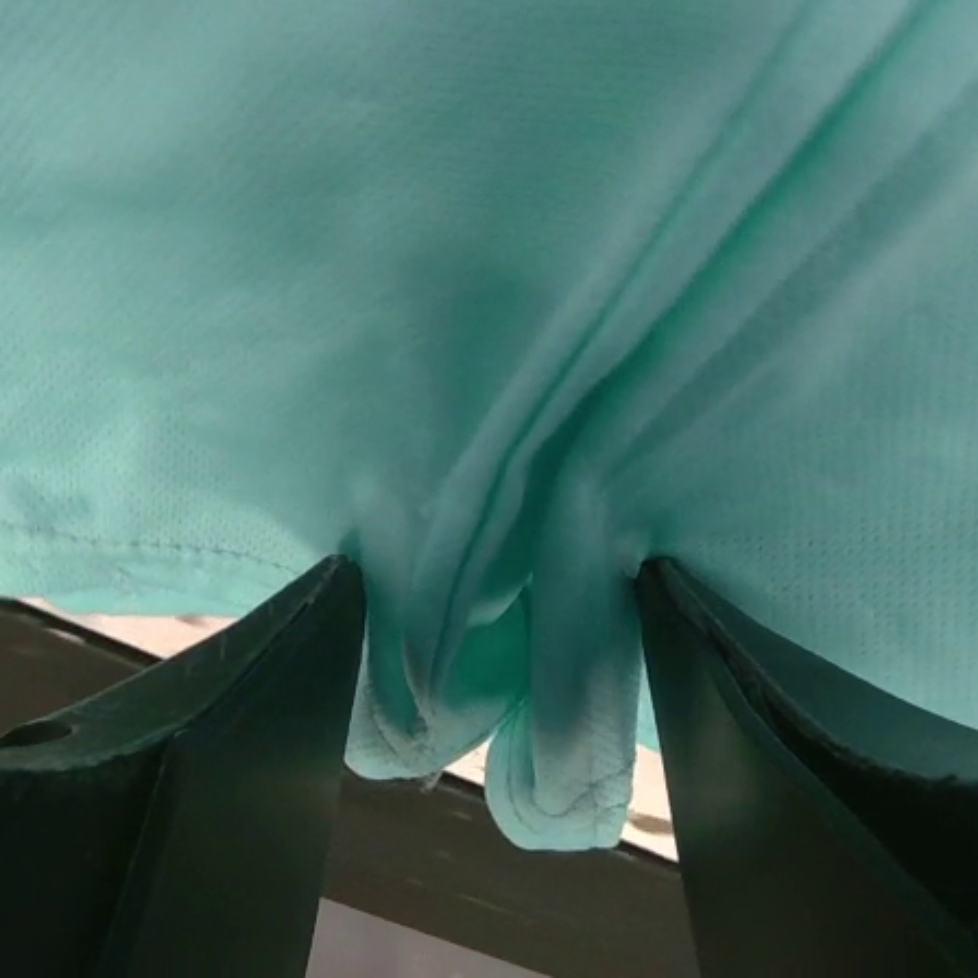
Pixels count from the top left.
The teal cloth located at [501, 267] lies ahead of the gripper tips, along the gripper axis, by 0.010 meters.
